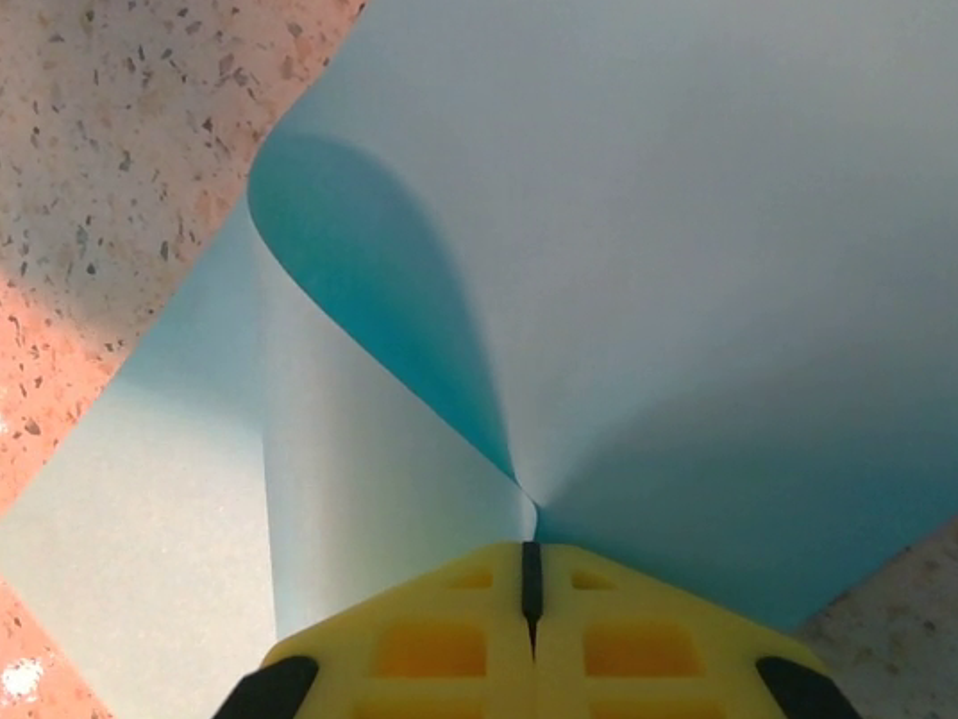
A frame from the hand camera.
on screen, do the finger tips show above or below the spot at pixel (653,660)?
above
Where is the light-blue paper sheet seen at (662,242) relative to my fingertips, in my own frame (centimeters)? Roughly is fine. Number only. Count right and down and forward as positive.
[+2, -4, +1]
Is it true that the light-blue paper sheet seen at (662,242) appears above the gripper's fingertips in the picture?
yes
